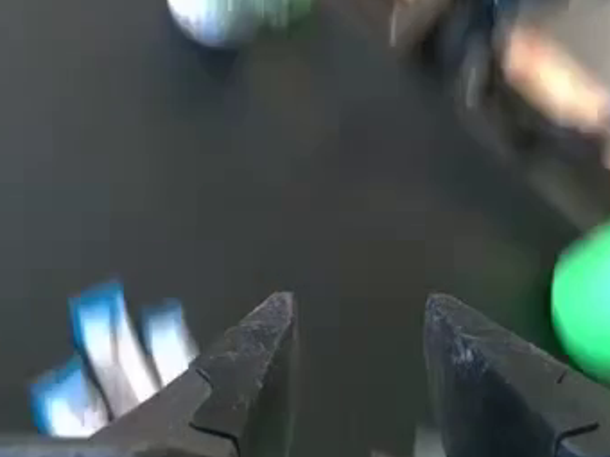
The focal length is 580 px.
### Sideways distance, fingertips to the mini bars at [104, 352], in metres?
left: 0.147

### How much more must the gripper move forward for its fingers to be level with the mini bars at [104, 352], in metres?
0.228

